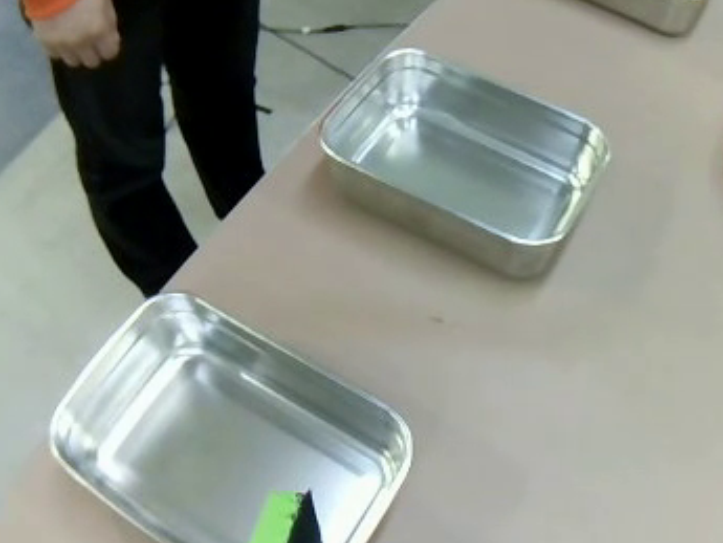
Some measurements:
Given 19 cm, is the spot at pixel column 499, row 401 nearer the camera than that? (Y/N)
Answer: N.
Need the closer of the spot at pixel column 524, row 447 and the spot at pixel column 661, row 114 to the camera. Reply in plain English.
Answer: Pretty sure it's the spot at pixel column 524, row 447.
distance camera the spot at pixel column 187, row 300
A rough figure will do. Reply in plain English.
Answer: 44 cm from the camera.
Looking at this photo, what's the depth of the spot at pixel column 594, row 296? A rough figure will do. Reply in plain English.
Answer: About 50 cm.
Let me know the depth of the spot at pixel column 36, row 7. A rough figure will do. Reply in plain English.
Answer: 72 cm.
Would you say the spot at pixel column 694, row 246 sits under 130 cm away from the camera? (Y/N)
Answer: Y.
